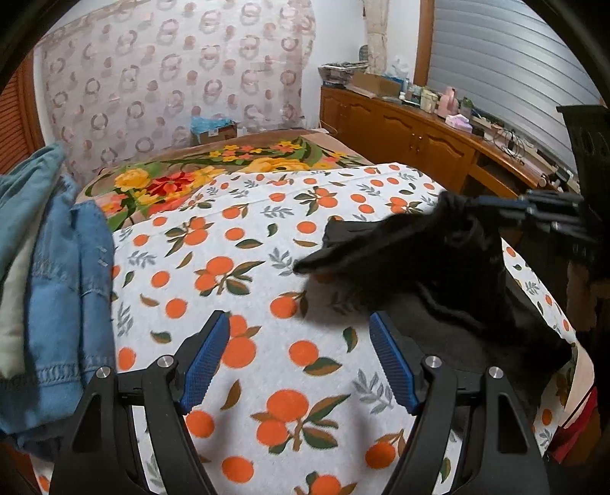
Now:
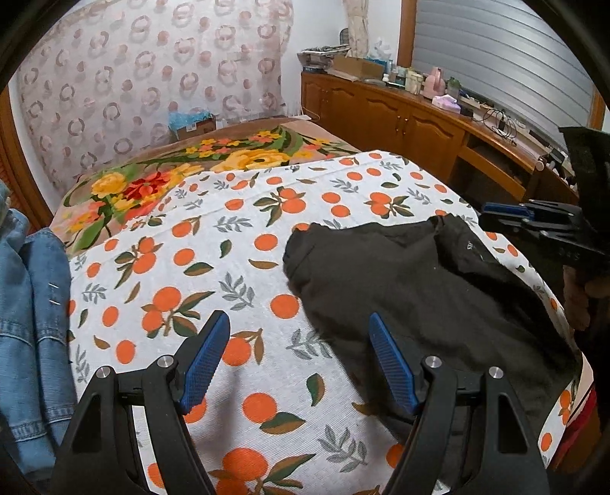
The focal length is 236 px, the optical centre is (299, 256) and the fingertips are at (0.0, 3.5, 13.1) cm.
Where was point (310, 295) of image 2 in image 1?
[345, 268]
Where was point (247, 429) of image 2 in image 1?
[292, 371]
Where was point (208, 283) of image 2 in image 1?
[258, 254]
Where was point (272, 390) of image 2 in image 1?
[314, 338]
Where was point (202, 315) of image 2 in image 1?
[253, 279]
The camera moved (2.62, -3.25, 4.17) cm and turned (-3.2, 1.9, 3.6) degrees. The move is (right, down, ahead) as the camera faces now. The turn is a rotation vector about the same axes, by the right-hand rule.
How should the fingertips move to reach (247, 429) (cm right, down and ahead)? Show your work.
Same point in image 1: (292, 371)
Lens distortion: too large to triangulate
Estimated depth ≈ 11.1 cm
Right of the camera ≈ -3.1 cm
Down from the camera ≈ 10.4 cm
From the fingertips = (right, down, depth) − fingertips = (-3.1, 10.4, 11.1) − (0.0, 3.5, 13.1) = (-3.1, 6.9, -2.0) cm
Is that point where the fingertips would close? no
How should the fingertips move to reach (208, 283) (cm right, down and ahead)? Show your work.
Same point in image 1: (258, 254)
Lens distortion: too large to triangulate
Estimated depth ≈ 17.9 cm
Right of the camera ≈ -7.2 cm
Down from the camera ≈ 2.1 cm
From the fingertips = (right, down, depth) − fingertips = (-7.2, 2.1, 17.9) − (0.0, 3.5, 13.1) = (-7.2, -1.4, 4.8) cm
Is that point where the fingertips would close? no
